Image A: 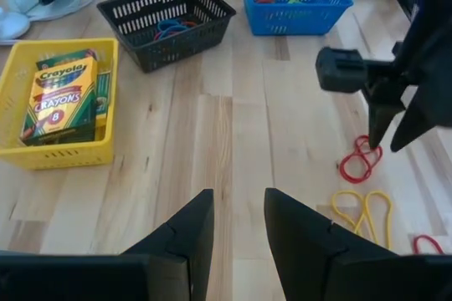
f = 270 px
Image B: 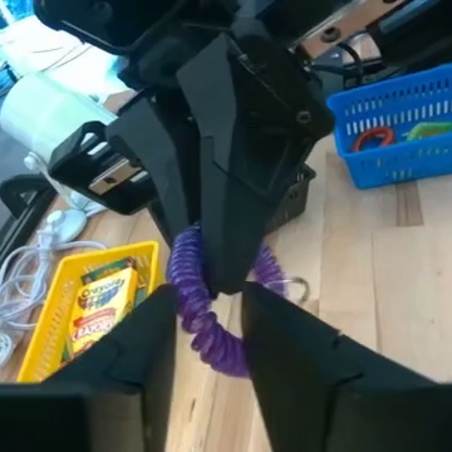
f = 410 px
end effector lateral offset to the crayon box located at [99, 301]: 82 millimetres to the left
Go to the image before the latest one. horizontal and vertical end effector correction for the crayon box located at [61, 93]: 177 millimetres to the left, 18 millimetres up
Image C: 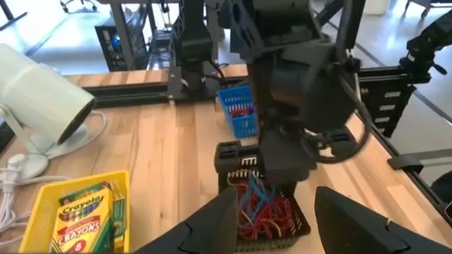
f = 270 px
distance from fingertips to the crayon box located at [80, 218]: 343 millimetres
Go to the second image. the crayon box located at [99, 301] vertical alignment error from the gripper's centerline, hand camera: 141 millimetres down
